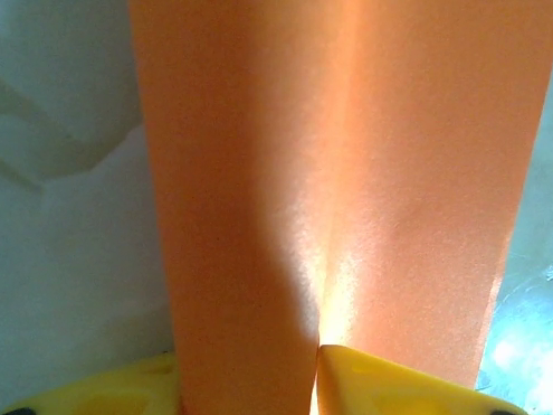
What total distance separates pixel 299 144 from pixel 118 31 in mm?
30

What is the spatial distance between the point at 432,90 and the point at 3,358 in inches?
3.58

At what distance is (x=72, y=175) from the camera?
6.6cm

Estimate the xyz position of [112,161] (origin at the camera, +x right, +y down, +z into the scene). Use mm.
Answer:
(-26, -7, 67)

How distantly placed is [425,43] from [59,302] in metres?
0.078

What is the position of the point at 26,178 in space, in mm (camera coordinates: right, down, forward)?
(-37, -4, 63)

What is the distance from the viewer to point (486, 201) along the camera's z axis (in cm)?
10.2

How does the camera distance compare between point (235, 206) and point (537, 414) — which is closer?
point (235, 206)

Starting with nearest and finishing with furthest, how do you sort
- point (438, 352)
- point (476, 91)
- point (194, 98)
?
point (194, 98) < point (476, 91) < point (438, 352)

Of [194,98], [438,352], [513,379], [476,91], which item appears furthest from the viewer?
[513,379]

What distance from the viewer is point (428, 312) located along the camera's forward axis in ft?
0.359

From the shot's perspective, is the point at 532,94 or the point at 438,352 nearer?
the point at 532,94

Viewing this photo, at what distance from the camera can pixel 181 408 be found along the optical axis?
0.072m

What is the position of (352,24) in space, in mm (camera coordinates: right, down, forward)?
(12, -29, 70)

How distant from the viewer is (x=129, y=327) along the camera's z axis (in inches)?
3.17

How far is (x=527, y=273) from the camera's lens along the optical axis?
121 mm

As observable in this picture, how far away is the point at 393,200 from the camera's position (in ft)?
0.296

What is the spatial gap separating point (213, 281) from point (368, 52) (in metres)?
0.046

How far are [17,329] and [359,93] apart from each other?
72 millimetres

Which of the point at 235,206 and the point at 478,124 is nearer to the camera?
the point at 235,206

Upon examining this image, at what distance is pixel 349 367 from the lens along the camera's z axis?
79 mm

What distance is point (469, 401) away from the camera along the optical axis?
0.068 meters

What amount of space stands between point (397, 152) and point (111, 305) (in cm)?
6.0
